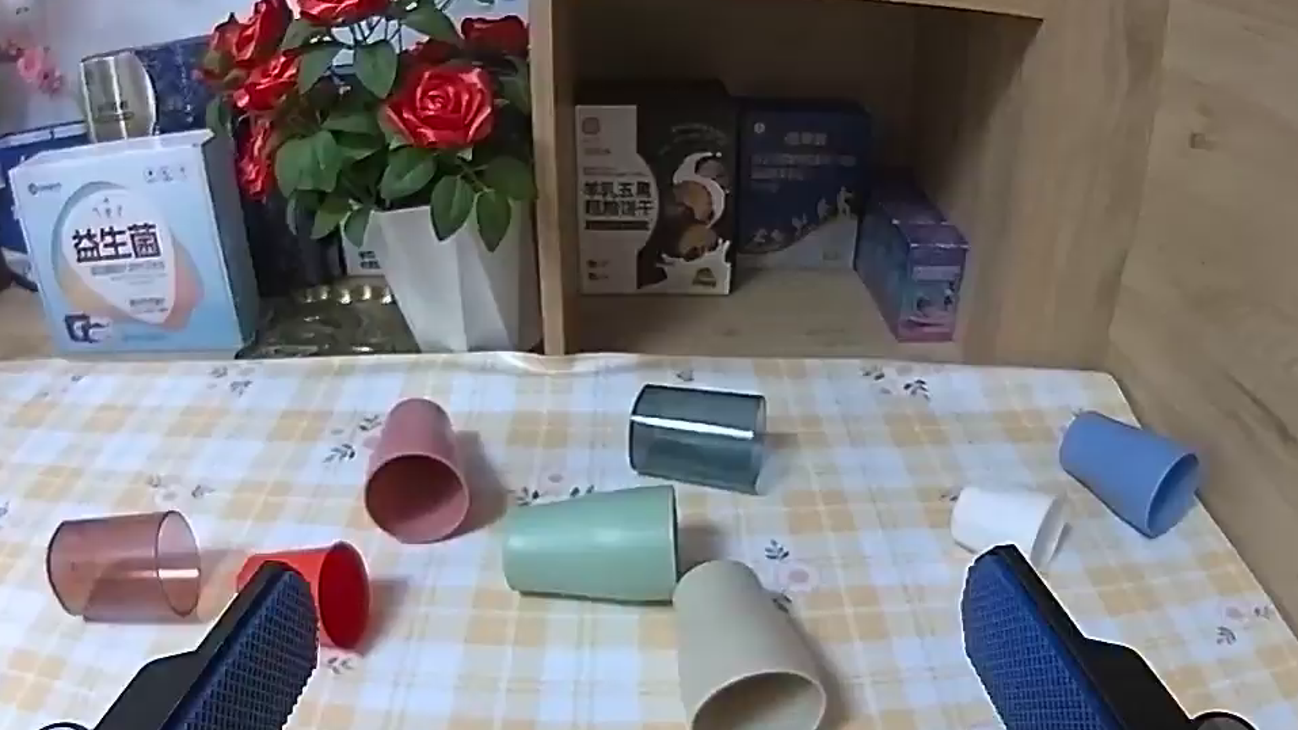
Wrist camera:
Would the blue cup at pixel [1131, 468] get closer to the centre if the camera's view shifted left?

no

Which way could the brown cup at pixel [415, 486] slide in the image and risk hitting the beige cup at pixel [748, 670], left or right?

right

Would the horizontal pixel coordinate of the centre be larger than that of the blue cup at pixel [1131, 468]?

no

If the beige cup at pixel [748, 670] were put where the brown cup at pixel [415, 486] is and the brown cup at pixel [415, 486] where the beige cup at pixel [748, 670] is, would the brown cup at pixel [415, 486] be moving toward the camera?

yes

